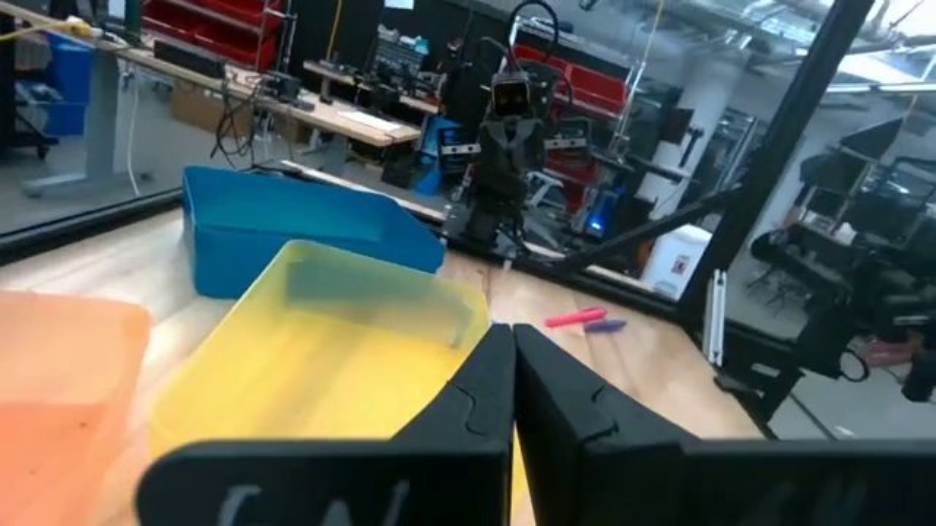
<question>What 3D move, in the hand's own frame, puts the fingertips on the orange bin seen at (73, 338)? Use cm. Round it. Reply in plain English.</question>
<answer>In the end effector's frame, the offset from the fingertips to the orange bin seen at (73, 338) is 24 cm to the left, 7 cm down and 14 cm forward.</answer>
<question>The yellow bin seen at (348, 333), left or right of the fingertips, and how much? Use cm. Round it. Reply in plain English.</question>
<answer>To line the gripper up with the yellow bin seen at (348, 333), it needs to move 13 cm to the left.</answer>
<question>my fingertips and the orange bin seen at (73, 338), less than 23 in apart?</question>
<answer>Yes.</answer>
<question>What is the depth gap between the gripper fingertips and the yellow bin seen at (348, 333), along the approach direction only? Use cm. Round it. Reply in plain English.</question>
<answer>For the fingertips to be even with the yellow bin seen at (348, 333), the arm must advance 29 cm.</answer>
